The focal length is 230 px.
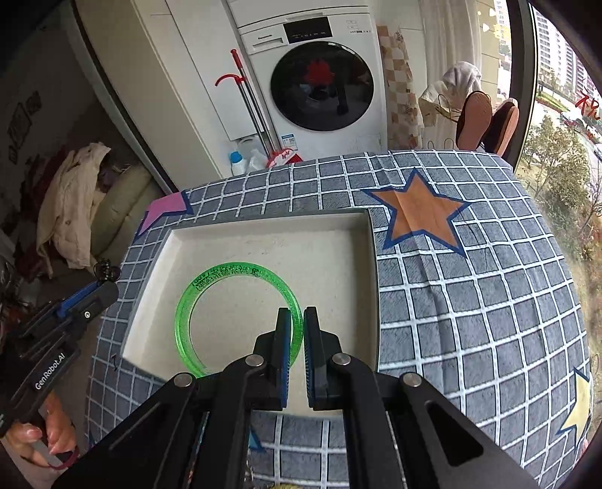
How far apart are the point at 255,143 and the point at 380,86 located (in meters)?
0.742

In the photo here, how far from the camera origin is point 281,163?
1.075 metres

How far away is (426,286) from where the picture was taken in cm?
21.1

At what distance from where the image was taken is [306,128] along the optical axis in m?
1.069

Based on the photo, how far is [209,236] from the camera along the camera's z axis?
0.317 metres

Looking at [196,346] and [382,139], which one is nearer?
[196,346]

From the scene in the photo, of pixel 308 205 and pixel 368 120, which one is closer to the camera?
pixel 308 205

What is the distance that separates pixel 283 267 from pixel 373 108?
111.2cm

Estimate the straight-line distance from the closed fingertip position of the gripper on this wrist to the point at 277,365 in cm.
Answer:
5.6

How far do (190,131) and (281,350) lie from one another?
1.002 metres

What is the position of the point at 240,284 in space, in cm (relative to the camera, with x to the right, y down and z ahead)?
(-6.4, 3.3, 26.7)

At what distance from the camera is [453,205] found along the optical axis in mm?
255

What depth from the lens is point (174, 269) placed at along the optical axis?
31.4cm

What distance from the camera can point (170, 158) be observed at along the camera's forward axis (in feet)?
2.931

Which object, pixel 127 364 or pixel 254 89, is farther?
pixel 254 89

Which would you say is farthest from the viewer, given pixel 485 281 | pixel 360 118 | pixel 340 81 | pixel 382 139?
pixel 382 139

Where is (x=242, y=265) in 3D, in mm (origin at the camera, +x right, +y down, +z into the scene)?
(-32, 5, 138)

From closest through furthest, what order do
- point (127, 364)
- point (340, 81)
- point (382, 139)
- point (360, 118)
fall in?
point (127, 364) < point (340, 81) < point (360, 118) < point (382, 139)

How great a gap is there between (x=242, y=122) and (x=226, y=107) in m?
0.124

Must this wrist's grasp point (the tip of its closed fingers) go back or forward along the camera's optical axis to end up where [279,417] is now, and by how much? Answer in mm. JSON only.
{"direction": "forward", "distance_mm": 46}

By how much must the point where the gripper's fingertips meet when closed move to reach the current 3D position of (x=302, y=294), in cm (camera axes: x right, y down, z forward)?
(0.7, 0.3, 11.2)

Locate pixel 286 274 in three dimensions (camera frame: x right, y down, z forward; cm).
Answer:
(-1.0, 2.0, 25.9)

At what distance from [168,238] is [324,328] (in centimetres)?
26.1

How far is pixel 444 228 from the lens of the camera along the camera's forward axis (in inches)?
9.56

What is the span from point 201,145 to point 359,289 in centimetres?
93.5

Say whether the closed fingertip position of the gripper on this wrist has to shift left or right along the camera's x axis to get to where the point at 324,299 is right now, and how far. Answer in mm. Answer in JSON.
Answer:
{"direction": "right", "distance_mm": 29}

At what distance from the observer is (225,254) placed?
0.300 metres
